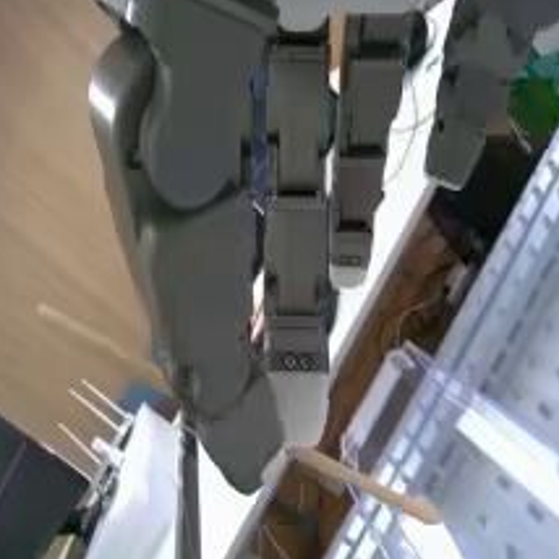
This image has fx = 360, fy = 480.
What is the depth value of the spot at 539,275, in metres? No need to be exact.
0.29m.
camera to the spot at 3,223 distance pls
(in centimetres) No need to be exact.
231cm.
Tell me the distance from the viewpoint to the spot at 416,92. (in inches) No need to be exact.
34in.
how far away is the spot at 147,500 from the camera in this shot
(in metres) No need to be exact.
0.90m.
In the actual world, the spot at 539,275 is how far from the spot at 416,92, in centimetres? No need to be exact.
67cm.
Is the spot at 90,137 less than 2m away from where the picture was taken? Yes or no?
No.
